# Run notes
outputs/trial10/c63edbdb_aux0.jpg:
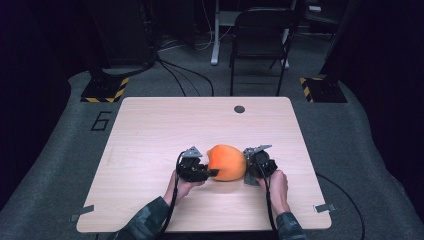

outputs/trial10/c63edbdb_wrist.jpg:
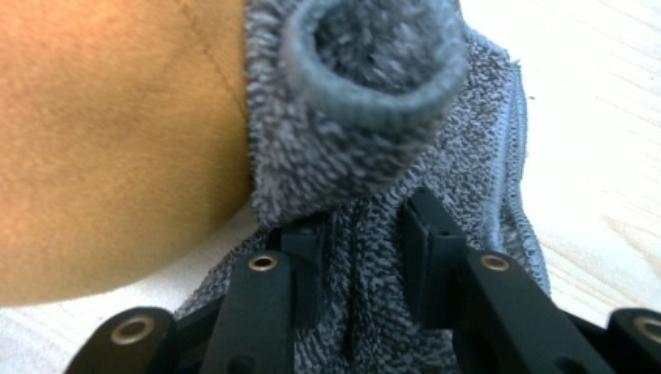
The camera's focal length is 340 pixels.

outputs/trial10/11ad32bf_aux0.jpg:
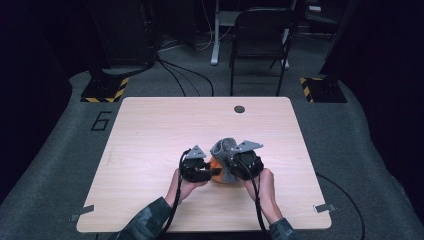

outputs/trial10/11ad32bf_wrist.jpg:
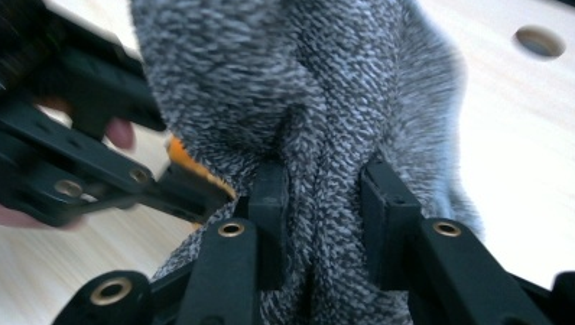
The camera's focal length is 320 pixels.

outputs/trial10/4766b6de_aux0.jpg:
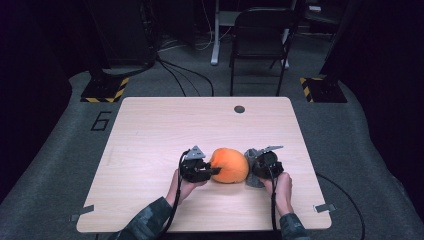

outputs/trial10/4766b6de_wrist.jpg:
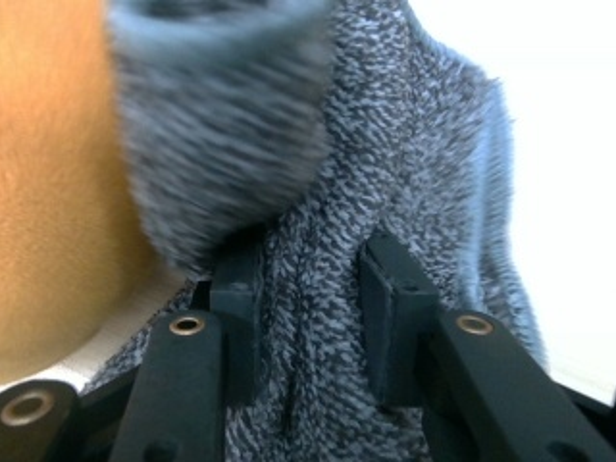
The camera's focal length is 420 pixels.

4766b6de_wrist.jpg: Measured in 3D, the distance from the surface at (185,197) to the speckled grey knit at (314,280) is 31 mm.
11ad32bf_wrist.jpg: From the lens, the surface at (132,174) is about 122 mm away.
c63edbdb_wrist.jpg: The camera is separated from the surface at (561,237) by 125 mm.
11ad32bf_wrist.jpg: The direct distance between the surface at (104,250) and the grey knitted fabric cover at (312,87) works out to 206 mm.
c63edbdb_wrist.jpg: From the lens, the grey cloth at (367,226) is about 88 mm away.
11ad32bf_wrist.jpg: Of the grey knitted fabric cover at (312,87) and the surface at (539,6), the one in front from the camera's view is the grey knitted fabric cover at (312,87).
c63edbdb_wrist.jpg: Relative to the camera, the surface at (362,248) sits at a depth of 87 mm.
